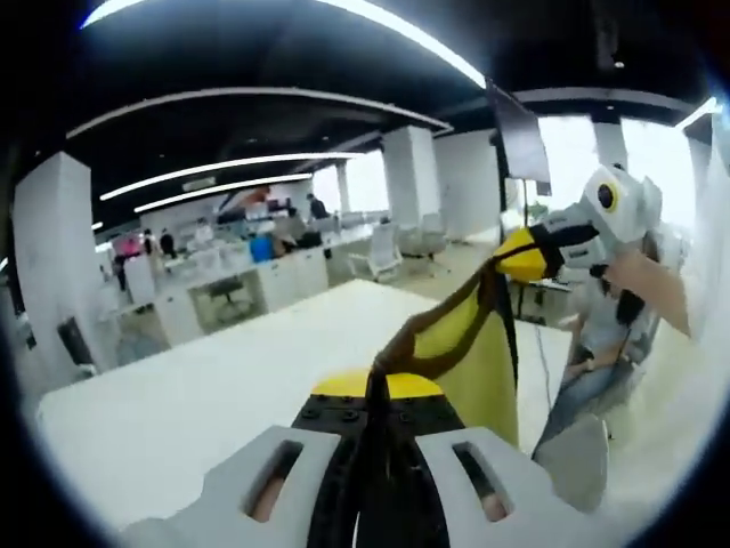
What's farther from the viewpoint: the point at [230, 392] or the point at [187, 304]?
point at [187, 304]
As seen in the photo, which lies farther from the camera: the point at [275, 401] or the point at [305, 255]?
point at [305, 255]
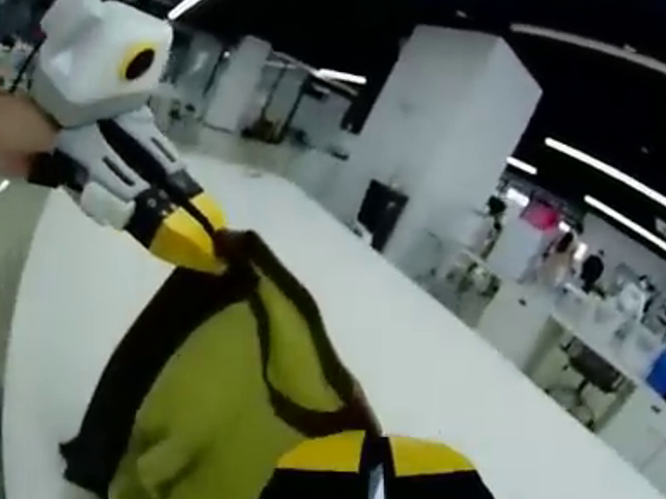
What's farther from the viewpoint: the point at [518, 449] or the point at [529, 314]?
point at [529, 314]
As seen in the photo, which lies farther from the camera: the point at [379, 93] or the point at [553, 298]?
point at [379, 93]
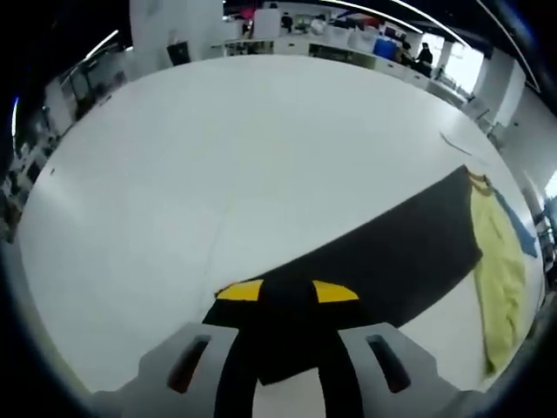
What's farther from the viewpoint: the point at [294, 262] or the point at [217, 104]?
point at [217, 104]
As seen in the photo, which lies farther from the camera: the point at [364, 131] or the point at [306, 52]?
point at [306, 52]
